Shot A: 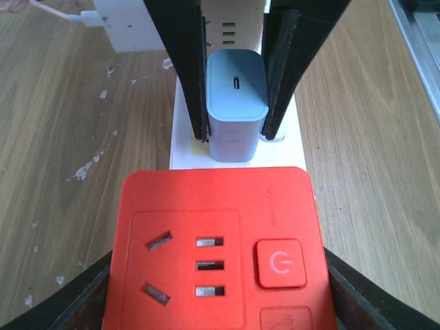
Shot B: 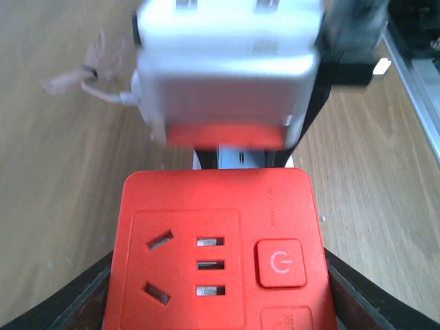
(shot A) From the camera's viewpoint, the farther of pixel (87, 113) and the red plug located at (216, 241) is pixel (87, 113).
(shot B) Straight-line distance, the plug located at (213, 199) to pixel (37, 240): 20.6 cm.
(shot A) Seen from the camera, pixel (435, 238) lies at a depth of 16.5 cm.
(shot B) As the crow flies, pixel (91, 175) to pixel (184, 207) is 20.0 cm.
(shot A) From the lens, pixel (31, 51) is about 23.0 cm away.
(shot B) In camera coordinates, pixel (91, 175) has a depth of 24.8 cm.
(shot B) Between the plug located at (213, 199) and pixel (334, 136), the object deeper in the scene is pixel (334, 136).
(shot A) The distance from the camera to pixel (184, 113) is 16.7 cm.
